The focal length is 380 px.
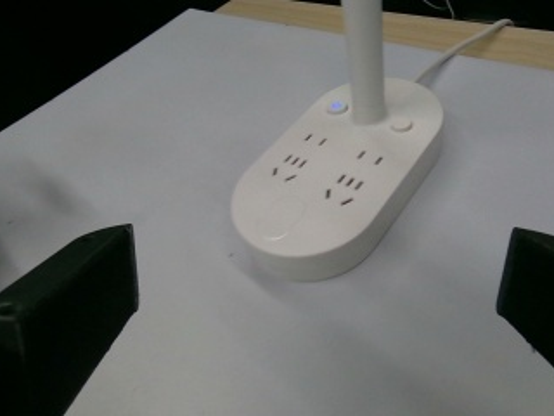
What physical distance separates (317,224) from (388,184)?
0.050 meters

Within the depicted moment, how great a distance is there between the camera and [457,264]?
8.48 inches

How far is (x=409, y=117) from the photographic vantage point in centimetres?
26.0

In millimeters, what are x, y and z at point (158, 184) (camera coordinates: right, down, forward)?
(-103, -20, 329)

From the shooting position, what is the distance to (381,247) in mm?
236

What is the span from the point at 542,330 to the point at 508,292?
0.011 m

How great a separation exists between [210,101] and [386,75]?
178 mm

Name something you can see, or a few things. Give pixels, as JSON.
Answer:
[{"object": "white cord", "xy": [466, 44]}]

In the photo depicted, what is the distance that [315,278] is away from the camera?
227 mm

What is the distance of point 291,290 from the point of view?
23.2 cm

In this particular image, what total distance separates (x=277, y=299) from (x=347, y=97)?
0.163 m

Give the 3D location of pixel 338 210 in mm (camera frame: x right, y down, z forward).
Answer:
(36, 2, 223)

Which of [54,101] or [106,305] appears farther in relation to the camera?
[54,101]

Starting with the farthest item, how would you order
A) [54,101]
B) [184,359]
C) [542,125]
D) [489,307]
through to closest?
[54,101] → [542,125] → [184,359] → [489,307]

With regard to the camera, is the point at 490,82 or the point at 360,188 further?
the point at 490,82

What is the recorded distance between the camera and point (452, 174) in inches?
10.15

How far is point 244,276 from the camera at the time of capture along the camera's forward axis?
246 mm

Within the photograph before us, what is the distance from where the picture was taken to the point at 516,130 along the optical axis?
0.268 m
